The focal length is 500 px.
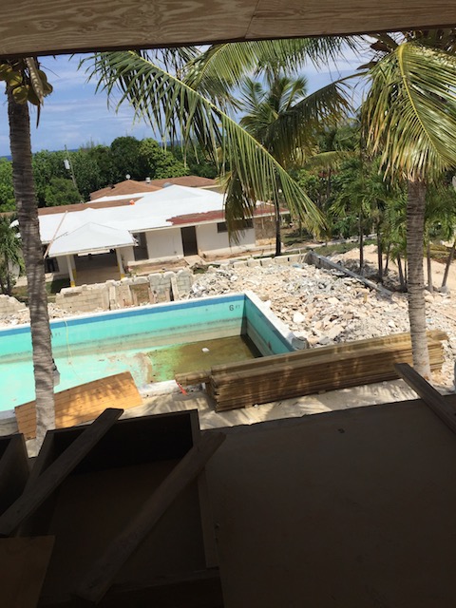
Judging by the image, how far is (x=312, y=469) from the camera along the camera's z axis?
267 cm

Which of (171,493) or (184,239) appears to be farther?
(184,239)

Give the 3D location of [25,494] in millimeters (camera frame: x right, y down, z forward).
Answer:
(-812, 762, 1988)

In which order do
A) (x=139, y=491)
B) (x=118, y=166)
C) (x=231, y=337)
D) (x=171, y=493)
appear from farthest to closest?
(x=118, y=166), (x=231, y=337), (x=139, y=491), (x=171, y=493)

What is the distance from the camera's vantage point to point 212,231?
88.8ft

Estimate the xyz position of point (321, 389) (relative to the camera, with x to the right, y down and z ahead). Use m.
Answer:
(1.81, 1.67, 9.63)

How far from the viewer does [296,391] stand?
31.4 ft

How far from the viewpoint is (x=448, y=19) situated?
78.2 inches

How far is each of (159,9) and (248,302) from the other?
15.5 m

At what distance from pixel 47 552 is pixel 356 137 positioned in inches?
917

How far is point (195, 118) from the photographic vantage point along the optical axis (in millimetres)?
6445

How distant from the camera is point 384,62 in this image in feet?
19.4

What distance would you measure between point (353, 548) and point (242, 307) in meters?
15.3

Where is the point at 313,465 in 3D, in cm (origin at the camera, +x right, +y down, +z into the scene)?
(47, 88, 271)

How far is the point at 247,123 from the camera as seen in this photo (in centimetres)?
2067

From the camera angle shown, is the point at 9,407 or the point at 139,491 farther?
the point at 9,407

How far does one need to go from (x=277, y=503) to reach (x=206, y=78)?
621cm

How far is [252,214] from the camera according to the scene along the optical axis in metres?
8.42

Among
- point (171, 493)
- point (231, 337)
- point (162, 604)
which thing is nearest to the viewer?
point (162, 604)

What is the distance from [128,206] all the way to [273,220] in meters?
8.42

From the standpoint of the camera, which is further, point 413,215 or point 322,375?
point 322,375

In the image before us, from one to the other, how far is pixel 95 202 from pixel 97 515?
29.8 metres

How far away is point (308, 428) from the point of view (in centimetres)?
304
